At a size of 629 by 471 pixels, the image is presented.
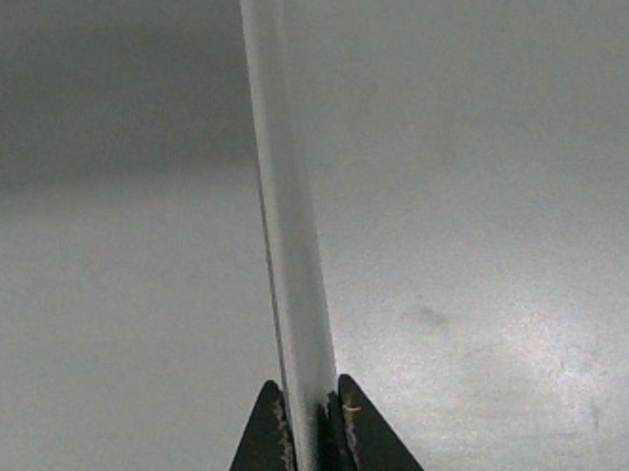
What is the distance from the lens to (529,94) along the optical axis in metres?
0.14

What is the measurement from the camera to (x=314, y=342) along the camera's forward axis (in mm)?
106

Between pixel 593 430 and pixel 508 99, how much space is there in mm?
56

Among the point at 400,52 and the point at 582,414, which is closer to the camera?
the point at 582,414

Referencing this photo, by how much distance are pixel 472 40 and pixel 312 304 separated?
0.06m

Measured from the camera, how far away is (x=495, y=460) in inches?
4.01

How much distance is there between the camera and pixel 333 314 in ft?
0.36

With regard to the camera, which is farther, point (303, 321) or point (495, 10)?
point (495, 10)

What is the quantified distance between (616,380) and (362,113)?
0.185 ft

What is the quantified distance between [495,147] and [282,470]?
0.235 ft

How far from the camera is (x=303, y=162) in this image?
4.87 inches

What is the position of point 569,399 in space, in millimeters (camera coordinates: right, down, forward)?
(34, 23, 109)

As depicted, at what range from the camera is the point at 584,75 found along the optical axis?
14.0cm

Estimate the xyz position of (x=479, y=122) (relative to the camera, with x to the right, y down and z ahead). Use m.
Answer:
(0.027, -0.019, 0.131)

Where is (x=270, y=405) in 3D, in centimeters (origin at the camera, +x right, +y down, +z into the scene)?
(-0.5, 1.9, 8.6)

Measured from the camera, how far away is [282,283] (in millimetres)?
109

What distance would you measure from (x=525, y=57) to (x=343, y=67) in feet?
0.11

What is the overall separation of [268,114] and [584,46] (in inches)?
2.37

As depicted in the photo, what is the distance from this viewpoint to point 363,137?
0.416 ft

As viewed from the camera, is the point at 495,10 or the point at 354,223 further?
the point at 495,10

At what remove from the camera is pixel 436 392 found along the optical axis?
105 millimetres
